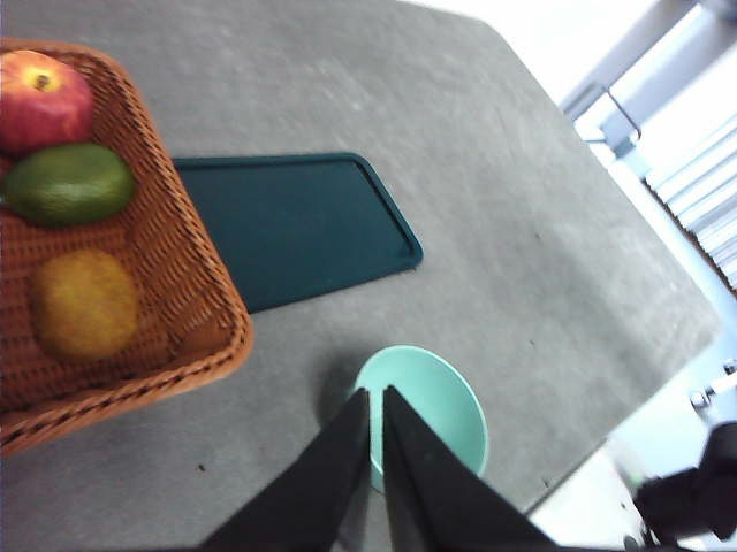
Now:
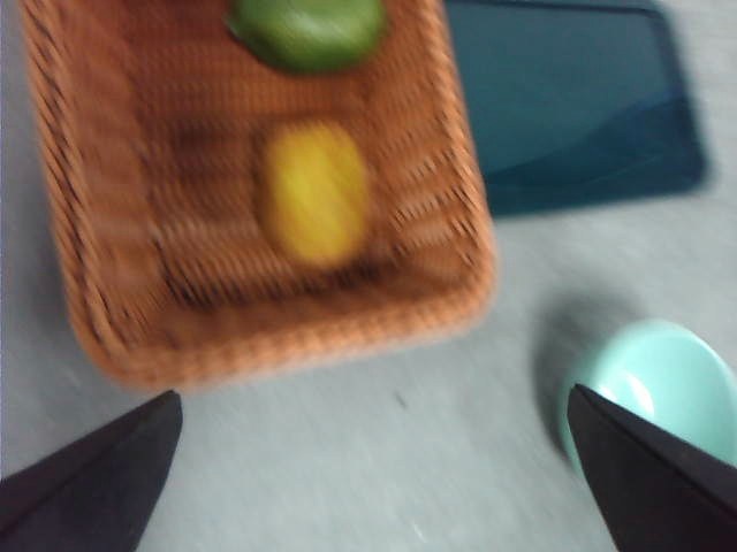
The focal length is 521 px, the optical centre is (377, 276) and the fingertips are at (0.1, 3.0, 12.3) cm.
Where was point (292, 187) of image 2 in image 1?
[60, 295]
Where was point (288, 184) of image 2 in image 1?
[57, 294]
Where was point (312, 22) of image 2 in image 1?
[71, 187]
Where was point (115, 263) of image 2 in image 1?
out of view
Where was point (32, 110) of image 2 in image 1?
out of view
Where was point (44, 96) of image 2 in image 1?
out of view
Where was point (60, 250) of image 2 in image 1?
out of view
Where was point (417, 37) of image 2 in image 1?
[156, 185]
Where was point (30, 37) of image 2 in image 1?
out of view
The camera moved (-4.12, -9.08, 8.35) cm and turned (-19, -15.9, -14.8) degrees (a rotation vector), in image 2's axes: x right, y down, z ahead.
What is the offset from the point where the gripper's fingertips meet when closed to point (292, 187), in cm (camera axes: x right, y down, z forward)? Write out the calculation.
Same point in image 1: (60, 295)
Lens distortion: small
Corrected for the turn = (60, 295) rotated by (19, 15.9, 14.8) degrees = (246, 65)
Parallax in y = 65 - 187 = -122 px
Pixels from centre = 65 - 276 = -211 px
Depth = (focal length * move down - pixels from centre * move ahead) / parallax = (521 * (-9.08) - (-211) * 8.35) / (-122) = (-4730.68 - (-1761.85)) / (-122) = -2968.83 / (-122) = 24.3 cm
Right of the camera = (x - centre x) * depth / focal length = (292 - 377) * 24.3 / 521 = -4.0 cm
Down from the camera = (y - centre y) * depth / focal length = (187 - 276) * 24.3 / 521 = -4.2 cm
Offset = (right, down, depth) - fingertips = (-4.0, -4.2, 24.3) - (0.1, 3.0, 12.3) = (-4.1, -7.2, 12.0) cm
Between the fingers? no
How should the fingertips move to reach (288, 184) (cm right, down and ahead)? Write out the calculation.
Same point in image 1: (57, 294)
Lens distortion: small
Corrected for the turn = (57, 294) rotated by (19, 15.9, 14.8) degrees = (244, 64)
Parallax in y = 64 - 184 = -120 px
Pixels from centre = 64 - 276 = -212 px
Depth = (focal length * move down - pixels from centre * move ahead) / parallax = (521 * (-9.08) - (-212) * 8.35) / (-120) = (-4730.68 - (-1770.2)) / (-120) = -2960.48 / (-120) = 24.7 cm
Right of the camera = (x - centre x) * depth / focal length = (288 - 377) * 24.7 / 521 = -4.2 cm
Down from the camera = (y - centre y) * depth / focal length = (184 - 276) * 24.7 / 521 = -4.4 cm
Offset = (right, down, depth) - fingertips = (-4.2, -4.4, 24.7) - (0.1, 3.0, 12.3) = (-4.3, -7.4, 12.4) cm
Between the fingers? no
